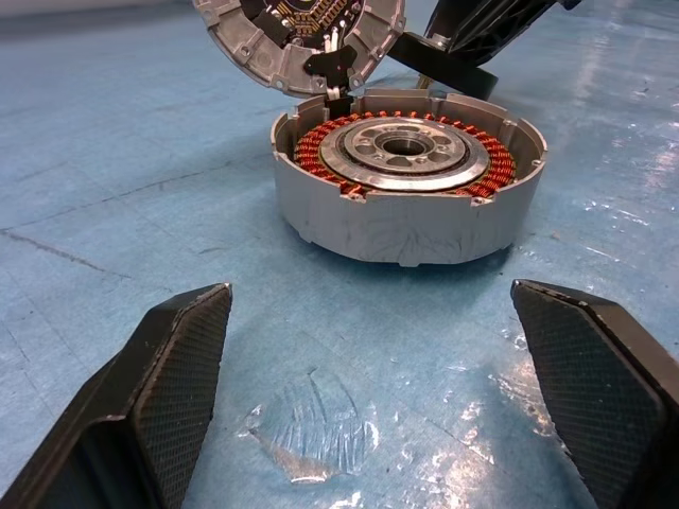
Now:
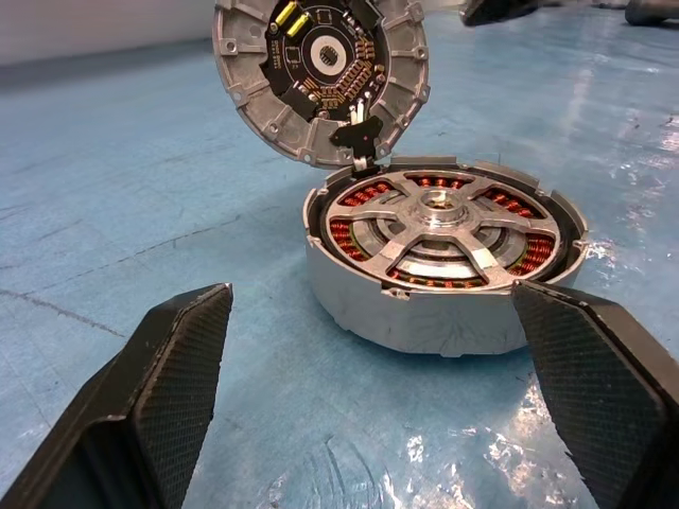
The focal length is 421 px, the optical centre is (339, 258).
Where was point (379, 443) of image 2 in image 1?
[364, 376]
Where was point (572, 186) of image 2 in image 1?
[576, 142]
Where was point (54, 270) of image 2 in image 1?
[35, 208]
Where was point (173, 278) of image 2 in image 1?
[158, 218]
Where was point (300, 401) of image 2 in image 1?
[284, 334]
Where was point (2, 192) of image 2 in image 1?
out of view
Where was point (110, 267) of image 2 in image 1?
[93, 207]
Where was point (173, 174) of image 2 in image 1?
[163, 122]
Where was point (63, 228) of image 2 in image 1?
[46, 170]
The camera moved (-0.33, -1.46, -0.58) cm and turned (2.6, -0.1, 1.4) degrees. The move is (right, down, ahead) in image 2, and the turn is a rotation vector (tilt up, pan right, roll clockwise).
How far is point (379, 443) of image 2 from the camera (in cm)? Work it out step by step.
Same point in image 1: (364, 376)
Lens distortion: small
With the camera's turn undone = (364, 376) rotated by (-2.6, 0.1, -1.4) degrees = (368, 396)
Shift in y = 396 − 443 = -47 px
Pixels from centre = 396 − 258 = 138 px
Depth = (focal length × move down − pixels from centre × move ahead) / shift = (421 × (-1.46) − 138 × (-0.58)) / (-47) = (-614.66 − (-80.04)) / (-47) = -534.62 / (-47) = 11.4 cm
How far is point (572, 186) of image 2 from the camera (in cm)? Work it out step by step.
Same point in image 1: (576, 142)
Lens distortion: small
With the camera's turn undone = (576, 142) rotated by (-2.6, 0.1, -1.4) degrees = (572, 157)
Shift in y = 157 − 186 = -29 px
Pixels from centre = 157 − 258 = -101 px
Depth = (focal length × move down − pixels from centre × move ahead) / shift = (421 × (-1.46) − (-101) × (-0.58)) / (-29) = (-614.66 − 58.58) / (-29) = -673.24 / (-29) = 23.2 cm
